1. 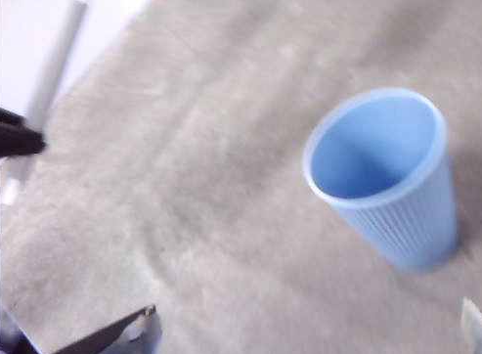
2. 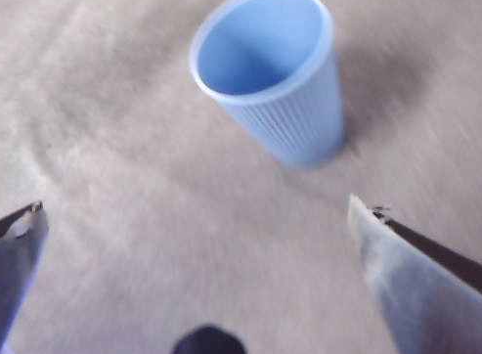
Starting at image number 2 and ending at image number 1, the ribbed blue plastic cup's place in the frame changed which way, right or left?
right

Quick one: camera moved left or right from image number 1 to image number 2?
right

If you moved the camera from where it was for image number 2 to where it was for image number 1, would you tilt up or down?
up

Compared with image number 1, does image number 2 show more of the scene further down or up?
down

